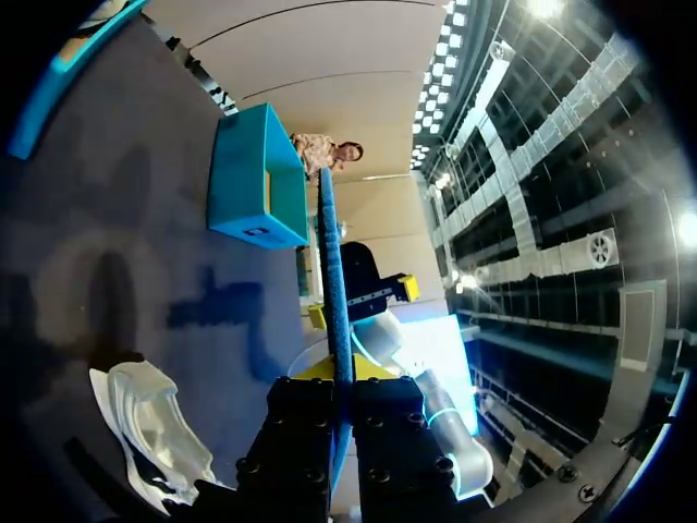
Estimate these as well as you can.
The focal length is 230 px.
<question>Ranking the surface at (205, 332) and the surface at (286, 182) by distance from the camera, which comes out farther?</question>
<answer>The surface at (286, 182)</answer>
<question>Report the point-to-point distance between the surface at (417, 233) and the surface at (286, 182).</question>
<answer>6.7 feet</answer>
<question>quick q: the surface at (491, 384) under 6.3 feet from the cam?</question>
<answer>No</answer>
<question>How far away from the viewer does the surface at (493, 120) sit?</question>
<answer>11.3 feet</answer>
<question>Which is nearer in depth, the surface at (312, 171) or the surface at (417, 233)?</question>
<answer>The surface at (312, 171)</answer>
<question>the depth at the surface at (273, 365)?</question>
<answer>2.2 feet</answer>
